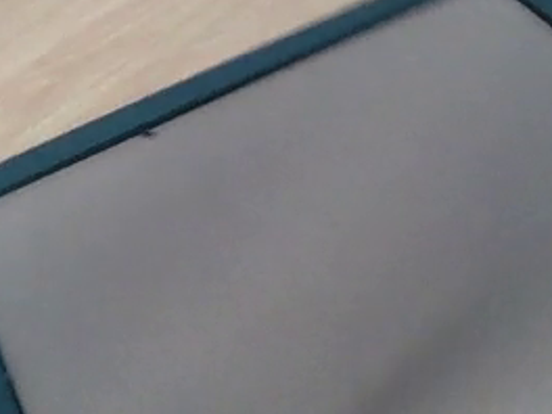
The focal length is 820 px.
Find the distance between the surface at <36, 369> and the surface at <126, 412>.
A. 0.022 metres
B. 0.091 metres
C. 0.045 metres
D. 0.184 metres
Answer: C
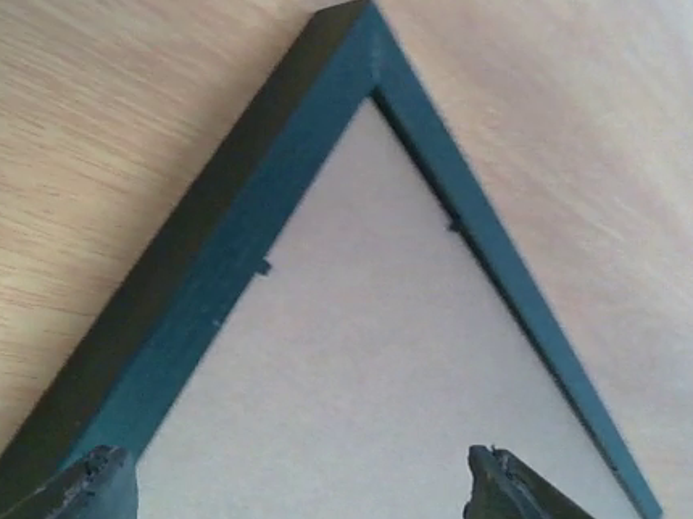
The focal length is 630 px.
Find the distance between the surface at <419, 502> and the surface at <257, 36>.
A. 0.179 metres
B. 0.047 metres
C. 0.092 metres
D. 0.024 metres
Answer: A
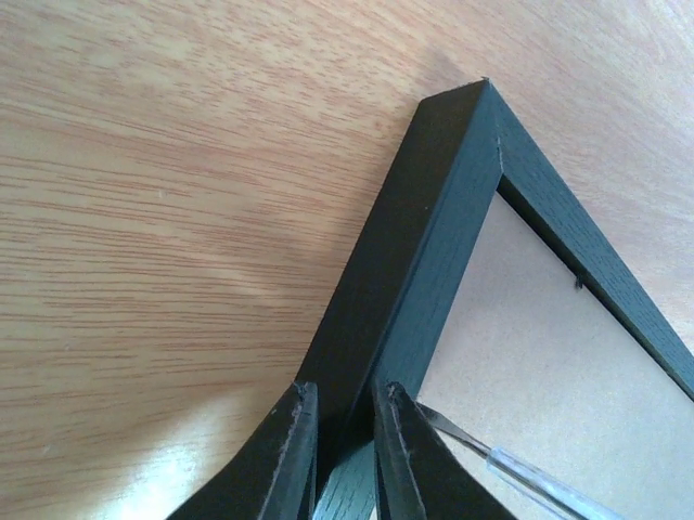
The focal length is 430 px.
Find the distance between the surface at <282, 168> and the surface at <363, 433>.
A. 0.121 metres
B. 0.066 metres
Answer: B
